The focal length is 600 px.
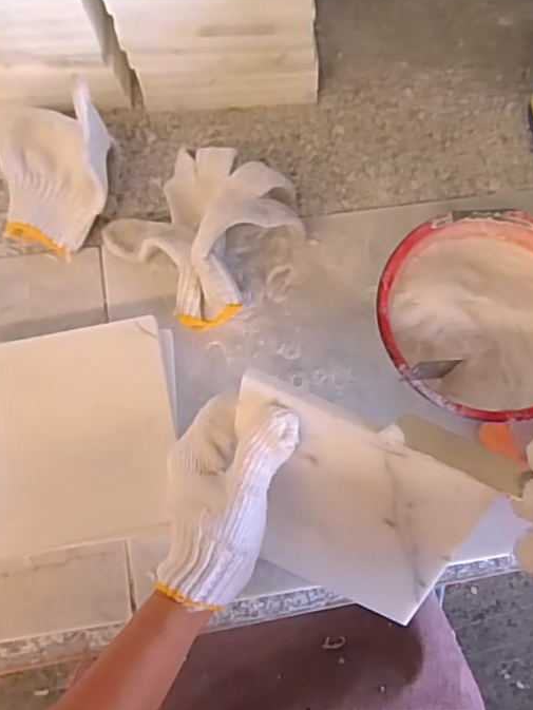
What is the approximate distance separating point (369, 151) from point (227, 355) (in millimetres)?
235

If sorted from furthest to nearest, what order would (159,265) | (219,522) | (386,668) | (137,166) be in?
1. (137,166)
2. (159,265)
3. (386,668)
4. (219,522)

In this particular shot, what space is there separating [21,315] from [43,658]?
269 mm

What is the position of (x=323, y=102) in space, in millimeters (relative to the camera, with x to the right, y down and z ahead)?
(59, -216, 605)

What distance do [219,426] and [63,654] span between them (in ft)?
0.734

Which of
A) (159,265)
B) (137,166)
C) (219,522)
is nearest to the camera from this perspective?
(219,522)

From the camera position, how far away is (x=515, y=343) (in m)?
0.441

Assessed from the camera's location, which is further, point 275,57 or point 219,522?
point 275,57

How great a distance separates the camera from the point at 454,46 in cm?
61.9

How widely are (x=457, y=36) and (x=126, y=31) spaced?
0.301 meters

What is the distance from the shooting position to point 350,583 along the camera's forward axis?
1.285 ft

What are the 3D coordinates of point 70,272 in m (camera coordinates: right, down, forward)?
(-0.153, -0.055, 0.535)

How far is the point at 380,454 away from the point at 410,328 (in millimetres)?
154

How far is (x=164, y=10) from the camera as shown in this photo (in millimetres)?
535

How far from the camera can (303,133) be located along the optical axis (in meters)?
0.592

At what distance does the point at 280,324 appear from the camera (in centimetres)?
50.0

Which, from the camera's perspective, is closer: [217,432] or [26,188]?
[217,432]

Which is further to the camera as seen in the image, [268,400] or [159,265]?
[159,265]

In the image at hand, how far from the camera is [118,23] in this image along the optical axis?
54.5cm

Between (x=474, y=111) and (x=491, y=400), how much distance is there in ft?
0.985

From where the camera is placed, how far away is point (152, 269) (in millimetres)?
524

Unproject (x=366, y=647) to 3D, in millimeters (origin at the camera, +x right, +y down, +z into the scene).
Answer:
(89, 261, 479)

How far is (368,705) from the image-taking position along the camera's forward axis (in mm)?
426
